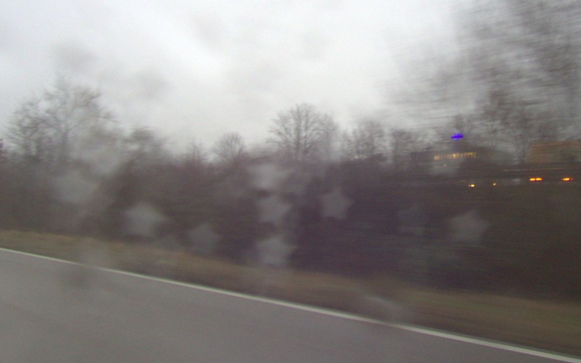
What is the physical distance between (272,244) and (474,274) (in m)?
5.69

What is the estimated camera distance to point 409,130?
1429 centimetres

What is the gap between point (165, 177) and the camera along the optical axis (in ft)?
60.6

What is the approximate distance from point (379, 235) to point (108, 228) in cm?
1124

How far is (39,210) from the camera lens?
88.6 ft

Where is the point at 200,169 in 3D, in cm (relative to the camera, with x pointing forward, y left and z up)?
(2012, 377, 48)

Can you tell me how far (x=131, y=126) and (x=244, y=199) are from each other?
14988mm

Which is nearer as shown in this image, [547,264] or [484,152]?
[547,264]

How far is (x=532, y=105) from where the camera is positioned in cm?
1023

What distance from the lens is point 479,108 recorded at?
11538mm

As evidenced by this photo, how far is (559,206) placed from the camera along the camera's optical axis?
9.95 metres

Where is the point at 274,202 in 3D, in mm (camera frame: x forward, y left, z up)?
(15373, 497, -660)

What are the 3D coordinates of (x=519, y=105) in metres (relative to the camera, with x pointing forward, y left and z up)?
(10.16, -4.90, 1.58)

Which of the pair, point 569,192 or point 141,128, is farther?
point 141,128

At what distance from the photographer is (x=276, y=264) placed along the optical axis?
12.3 metres

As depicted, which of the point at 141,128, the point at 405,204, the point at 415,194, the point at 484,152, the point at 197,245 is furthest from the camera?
the point at 141,128

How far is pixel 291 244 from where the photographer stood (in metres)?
13.7

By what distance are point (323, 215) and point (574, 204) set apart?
224 inches

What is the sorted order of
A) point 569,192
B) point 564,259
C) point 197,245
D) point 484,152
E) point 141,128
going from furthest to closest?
1. point 141,128
2. point 197,245
3. point 484,152
4. point 569,192
5. point 564,259

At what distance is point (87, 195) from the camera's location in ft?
77.3

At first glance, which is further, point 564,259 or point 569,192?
point 569,192

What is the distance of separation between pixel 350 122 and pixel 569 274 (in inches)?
423

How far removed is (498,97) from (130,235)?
13913mm
